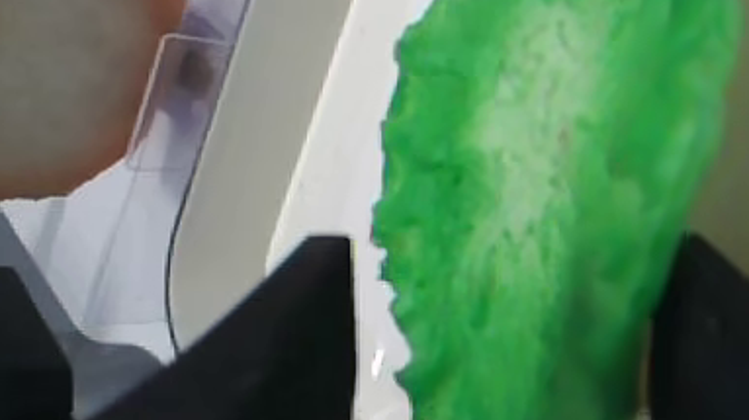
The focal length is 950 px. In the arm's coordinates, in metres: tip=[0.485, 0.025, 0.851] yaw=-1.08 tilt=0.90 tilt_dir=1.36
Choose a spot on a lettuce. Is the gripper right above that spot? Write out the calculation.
Lettuce: pixel (550, 151)
Spot straight below the gripper: (501, 296)
Error right in the image ≈ 0.008 m
Error up in the image ≈ 0.019 m
Image right, in the arm's axes = (cos(yaw), sin(yaw)) = (cos(-1.08), sin(-1.08)) = (0.471, -0.882)
Image up, in the arm's axes = (-sin(yaw), cos(yaw)) = (0.882, 0.471)
Move = error right · image right + error up · image up = 0.008 · (0.471, -0.882) + 0.019 · (0.882, 0.471) = (0.021, 0.002) m
New position = tip + move = (0.485, 0.025) + (0.021, 0.002) = (0.506, 0.027) m
Length of the move = √(0.021² + 0.002²) = 0.021 m
Lined up (within 0.02 m)? 0.021 ≥ 0.02, so no
